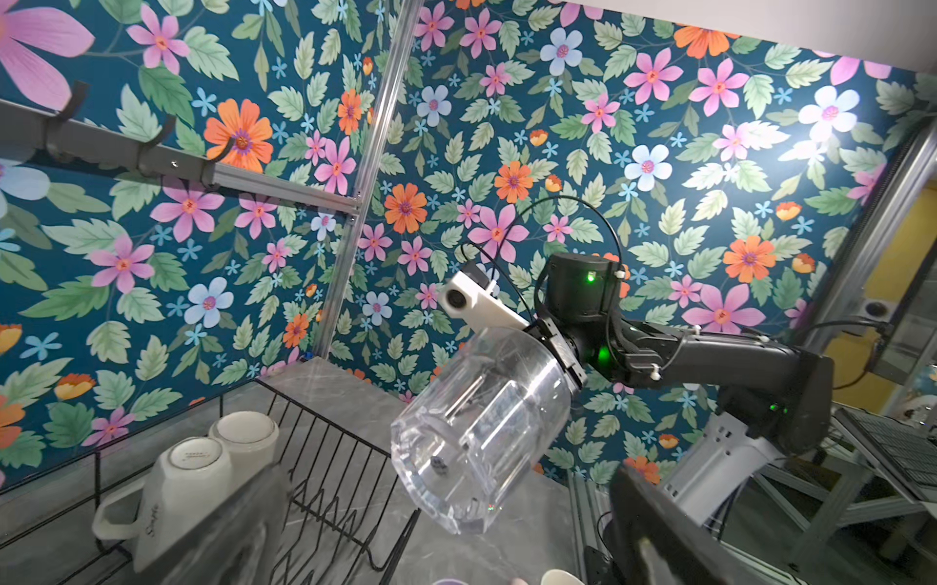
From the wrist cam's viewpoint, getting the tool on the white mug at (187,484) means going down.
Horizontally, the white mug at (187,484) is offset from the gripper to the left.
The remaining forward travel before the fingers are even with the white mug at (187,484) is 0.15 m.
